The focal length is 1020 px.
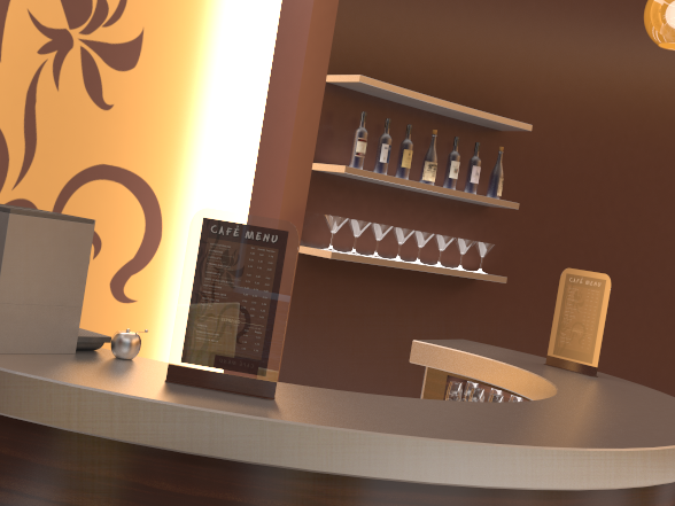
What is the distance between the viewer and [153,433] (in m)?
2.14

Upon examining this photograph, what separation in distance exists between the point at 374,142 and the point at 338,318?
3.11 ft

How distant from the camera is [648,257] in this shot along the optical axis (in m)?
6.47

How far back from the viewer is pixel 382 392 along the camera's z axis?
18.4 ft

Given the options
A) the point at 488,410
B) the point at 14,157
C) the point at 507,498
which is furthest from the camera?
the point at 14,157

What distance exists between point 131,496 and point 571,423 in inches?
46.2

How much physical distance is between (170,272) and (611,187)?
9.11 ft

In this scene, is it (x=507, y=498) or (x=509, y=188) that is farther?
(x=509, y=188)

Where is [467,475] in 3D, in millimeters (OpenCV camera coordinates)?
(285, 488, 2208)

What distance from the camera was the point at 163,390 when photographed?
226 cm

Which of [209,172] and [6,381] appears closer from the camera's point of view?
[6,381]

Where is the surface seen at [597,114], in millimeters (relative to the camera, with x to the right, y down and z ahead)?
(1604, -857, 6224)

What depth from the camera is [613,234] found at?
635 cm

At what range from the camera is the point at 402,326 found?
565cm

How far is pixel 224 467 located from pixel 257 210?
4330 millimetres

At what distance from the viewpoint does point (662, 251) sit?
21.3 feet

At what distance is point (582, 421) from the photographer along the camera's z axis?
2.76 meters

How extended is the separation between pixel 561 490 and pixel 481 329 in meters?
3.59

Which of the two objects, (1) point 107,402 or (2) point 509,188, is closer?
(1) point 107,402

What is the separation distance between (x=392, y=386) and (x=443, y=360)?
141cm

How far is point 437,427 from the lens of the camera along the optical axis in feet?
7.63

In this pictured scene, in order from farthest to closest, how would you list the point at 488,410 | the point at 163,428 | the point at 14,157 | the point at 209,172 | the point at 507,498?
the point at 209,172
the point at 14,157
the point at 488,410
the point at 507,498
the point at 163,428

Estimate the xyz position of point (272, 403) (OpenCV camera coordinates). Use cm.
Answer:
(-15, 34, 231)
